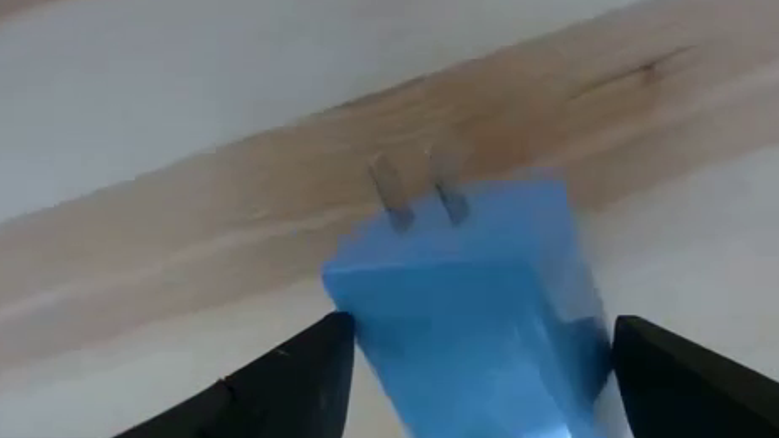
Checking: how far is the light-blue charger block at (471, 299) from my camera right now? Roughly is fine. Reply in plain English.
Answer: Somewhere near 10 cm.
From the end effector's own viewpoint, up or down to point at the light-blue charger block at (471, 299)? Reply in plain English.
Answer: The answer is up.
